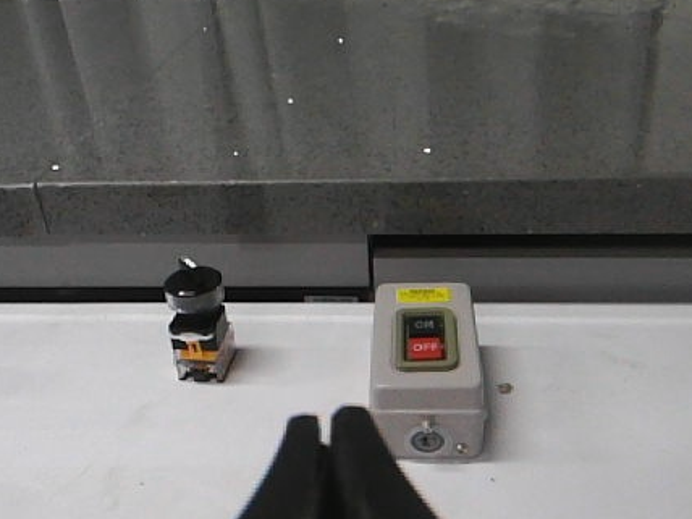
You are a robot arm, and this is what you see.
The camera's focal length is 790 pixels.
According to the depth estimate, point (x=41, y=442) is 45.1 centimeters from the camera.
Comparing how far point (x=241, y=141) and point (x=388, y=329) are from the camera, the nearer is point (x=388, y=329).
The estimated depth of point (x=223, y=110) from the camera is 64.9 centimeters.
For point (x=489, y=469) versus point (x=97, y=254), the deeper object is point (x=97, y=254).
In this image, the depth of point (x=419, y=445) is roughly 41.7 centimeters.
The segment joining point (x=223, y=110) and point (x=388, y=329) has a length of 28.9 centimeters.
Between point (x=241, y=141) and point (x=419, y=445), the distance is 27.5 centimeters.
